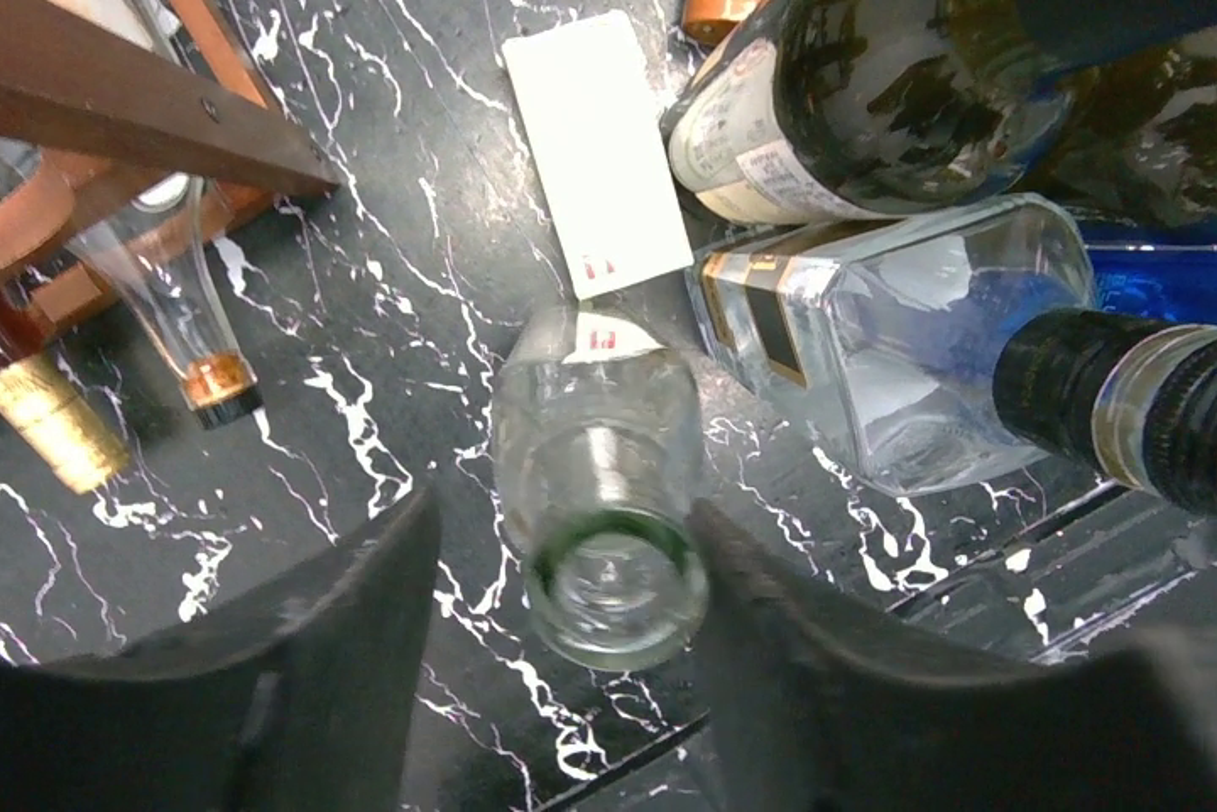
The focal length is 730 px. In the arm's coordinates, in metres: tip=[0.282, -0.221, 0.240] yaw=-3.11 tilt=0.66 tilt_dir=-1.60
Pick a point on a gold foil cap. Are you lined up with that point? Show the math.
Gold foil cap: pixel (26, 389)
Going straight down, the gripper lands at: (556, 499)
Error right in the picture ~ -0.226 m
Error up in the picture ~ -0.010 m (as if seen from straight overhead; perspective puts the point's pixel above the landing spot)
Picture right, in the arm's axes = (cos(yaw), sin(yaw)) = (cos(-3.11), sin(-3.11)) = (-1.000, -0.032)
Picture up, in the arm's axes = (-sin(yaw), cos(yaw)) = (0.032, -1.000)
Move = error right * picture right + error up * picture up = -0.226 * (-1.000, -0.032) + (-0.010) * (0.032, -1.000) = (0.226, 0.017) m
New position = tip + move = (0.282, -0.221) + (0.226, 0.017) = (0.508, -0.204) m
Length of the move = sqrt(0.226**2 + 0.017**2) = 0.227 m
Lined up (within 0.02 m)? 0.227 >= 0.02, so no
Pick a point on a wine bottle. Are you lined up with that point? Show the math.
Wine bottle: pixel (873, 109)
Going straight down, the gripper lands at: (556, 499)
Error right in the picture ~ 0.070 m
Error up in the picture ~ 0.081 m
Picture right, in the arm's axes = (cos(yaw), sin(yaw)) = (cos(-3.11), sin(-3.11)) = (-1.000, -0.032)
Picture up, in the arm's axes = (-sin(yaw), cos(yaw)) = (0.032, -1.000)
Move = error right * picture right + error up * picture up = 0.070 * (-1.000, -0.032) + 0.081 * (0.032, -1.000) = (-0.067, -0.083) m
New position = tip + move = (0.282, -0.221) + (-0.067, -0.083) = (0.215, -0.304) m
Length of the move = sqrt((-0.067)**2 + (-0.083)**2) = 0.107 m
Lined up (within 0.02 m)? 0.107 >= 0.02, so no
